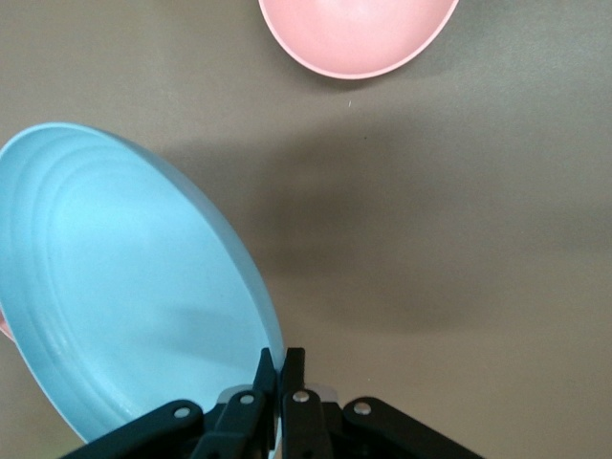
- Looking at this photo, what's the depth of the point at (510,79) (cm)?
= 28.0
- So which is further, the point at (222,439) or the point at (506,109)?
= point at (506,109)
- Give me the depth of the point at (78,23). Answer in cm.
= 34.2
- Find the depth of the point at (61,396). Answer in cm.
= 22.3
